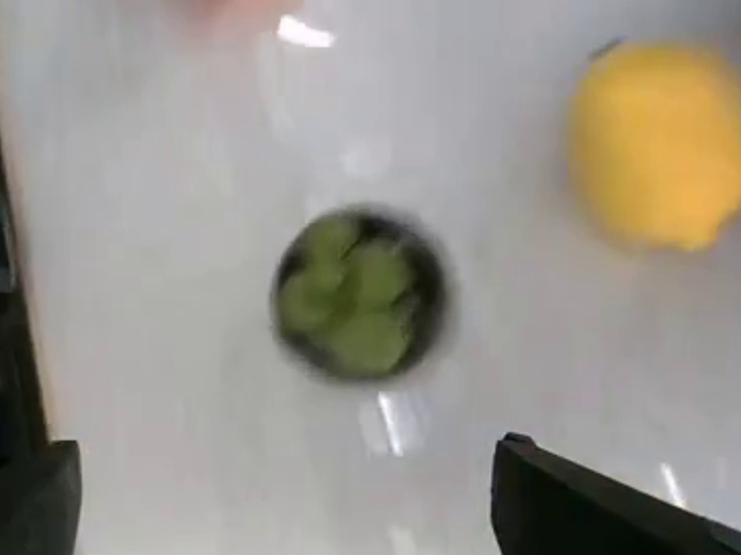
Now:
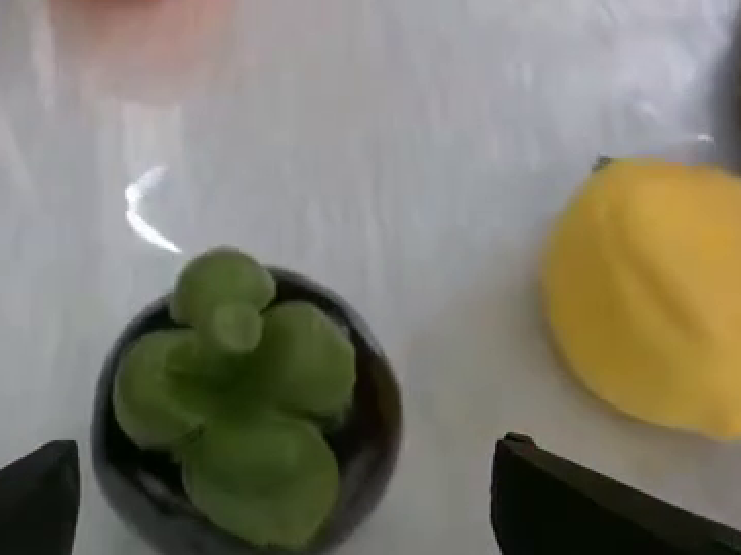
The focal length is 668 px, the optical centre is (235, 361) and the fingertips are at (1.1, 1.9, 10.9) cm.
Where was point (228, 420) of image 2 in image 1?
[336, 315]
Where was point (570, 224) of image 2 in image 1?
[577, 106]
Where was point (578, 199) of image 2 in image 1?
[582, 85]
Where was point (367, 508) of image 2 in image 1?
[431, 340]
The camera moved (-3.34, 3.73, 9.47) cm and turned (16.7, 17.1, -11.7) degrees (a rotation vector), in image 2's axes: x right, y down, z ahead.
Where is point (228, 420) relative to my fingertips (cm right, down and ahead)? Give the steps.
Match in image 1: (336, 315)
Lens distortion: small
With the camera's turn undone = (336, 315) rotated by (-16.7, -17.1, 11.7) degrees = (122, 514)
Shift in x = 122 - 228 = -106 px
Pixels from centre = 122 - 235 = -113 px
Depth = (focal length · move right - pixels from centre · move ahead) / shift = (668 · (-3.34) - (-113) · 9.47) / (-106) = (-2231.12 - (-1070.11)) / (-106) = -1161.01 / (-106) = 11.0 cm
Right of the camera = (x - centre x) · depth / focal length = (228 - 235) · 11.0 / 668 = -0.1 cm
Down from the camera = (y - centre y) · depth / focal length = (420 - 361) · 11.0 / 668 = 1.0 cm
Offset = (right, down, depth) - fingertips = (-0.1, 1.0, 11.0) - (1.1, 1.9, 10.9) = (-1.2, -0.9, 0.1) cm
Between the fingers? yes
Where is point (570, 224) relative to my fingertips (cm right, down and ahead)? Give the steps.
Match in image 1: (577, 106)
Lens distortion: small
With the camera's turn undone = (577, 106) rotated by (-16.7, -17.1, 11.7) degrees = (362, 370)
Shift in x = 362 - 570 = -208 px
Pixels from centre = 362 - 235 = 127 px
Depth = (focal length · move right - pixels from centre · move ahead) / shift = (668 · (-3.34) - 127 · 9.47) / (-208) = (-2231.12 - 1202.69) / (-208) = -3433.81 / (-208) = 16.5 cm
Right of the camera = (x - centre x) · depth / focal length = (570 - 235) · 16.5 / 668 = 8.3 cm
Down from the camera = (y - centre y) · depth / focal length = (224 - 361) · 16.5 / 668 = -3.4 cm
Offset = (right, down, depth) - fingertips = (8.3, -3.4, 16.5) - (1.1, 1.9, 10.9) = (7.2, -5.3, 5.6) cm
Between the fingers? no
